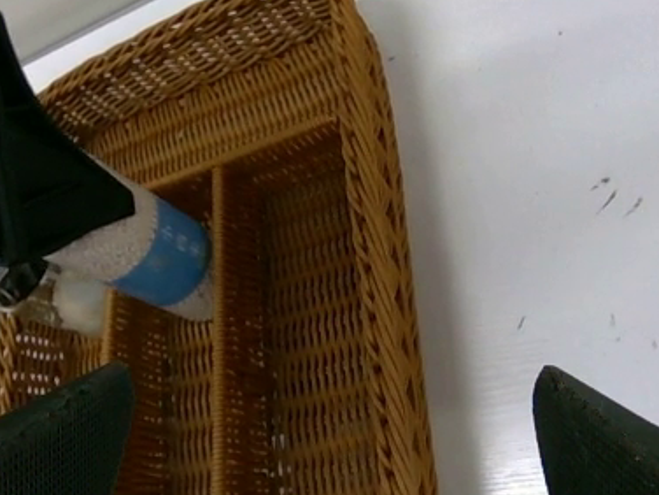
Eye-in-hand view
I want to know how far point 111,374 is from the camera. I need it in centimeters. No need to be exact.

14 cm

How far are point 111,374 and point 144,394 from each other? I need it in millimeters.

312 mm

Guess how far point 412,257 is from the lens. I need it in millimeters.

410 mm

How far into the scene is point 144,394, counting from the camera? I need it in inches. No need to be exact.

17 in

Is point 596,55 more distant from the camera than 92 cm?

no

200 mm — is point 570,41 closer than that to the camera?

no

